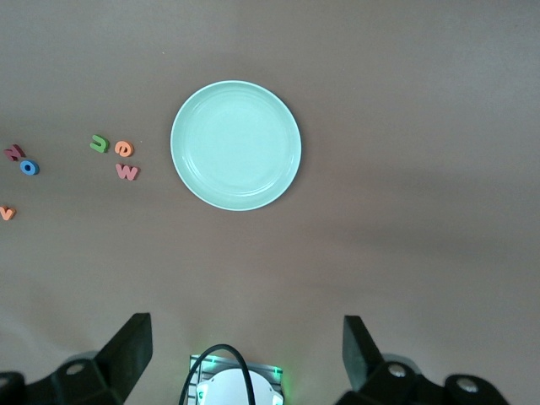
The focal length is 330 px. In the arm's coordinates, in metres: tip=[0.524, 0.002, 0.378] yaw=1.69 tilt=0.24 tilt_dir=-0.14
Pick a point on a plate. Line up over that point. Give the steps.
Plate: at (237, 147)
Going straight down, the gripper lands at: (277, 161)
Offset right in the picture ≈ -0.063 m
Offset up in the picture ≈ 0.023 m
Picture right, in the arm's axes = (cos(yaw), sin(yaw)) = (cos(1.69), sin(1.69)) = (-0.119, 0.993)
Picture up, in the arm's axes = (-sin(yaw), cos(yaw)) = (-0.993, -0.119)
Move = offset right * picture right + offset up * picture up = -0.063 * (-0.119, 0.993) + 0.023 * (-0.993, -0.119) = (-0.015, -0.065) m
New position = tip + move = (0.524, 0.002) + (-0.015, -0.065) = (0.509, -0.063) m
Length of the move = sqrt((-0.015)^2 + (-0.065)^2) = 0.067 m
Lined up before the move (within 0.02 m)? 0.067 >= 0.02, so no
